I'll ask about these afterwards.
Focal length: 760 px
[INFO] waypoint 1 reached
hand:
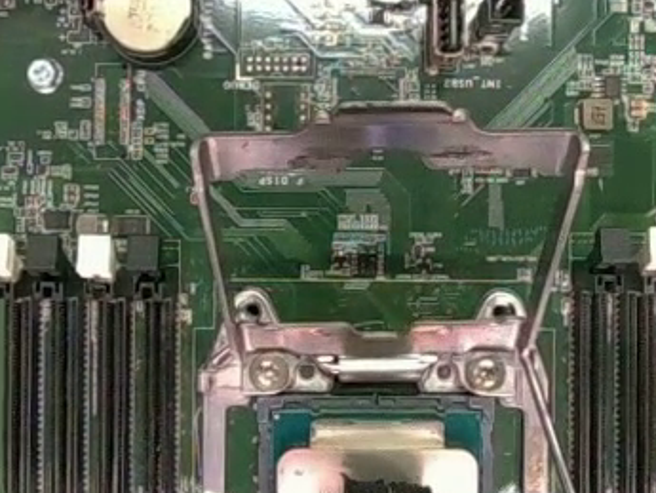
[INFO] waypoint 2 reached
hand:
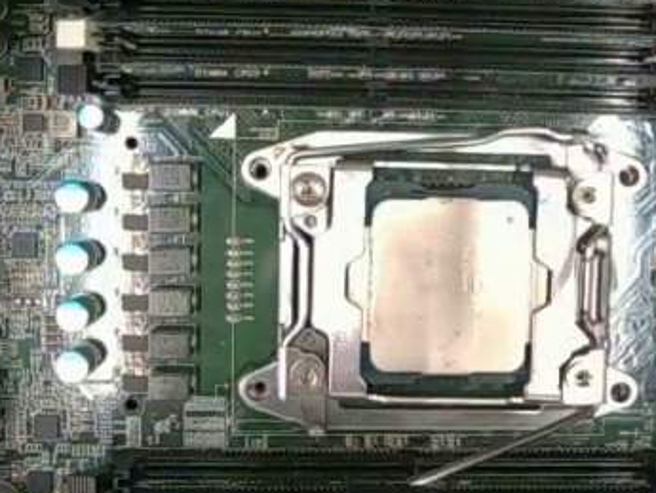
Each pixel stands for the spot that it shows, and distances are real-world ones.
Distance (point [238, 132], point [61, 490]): 3.9 in
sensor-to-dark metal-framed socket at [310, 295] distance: 7.5 in
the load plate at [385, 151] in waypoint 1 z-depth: 6.6 in
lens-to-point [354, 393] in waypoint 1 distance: 6.5 in
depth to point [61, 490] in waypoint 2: 7.4 in
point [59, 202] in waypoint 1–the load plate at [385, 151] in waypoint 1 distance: 2.9 in
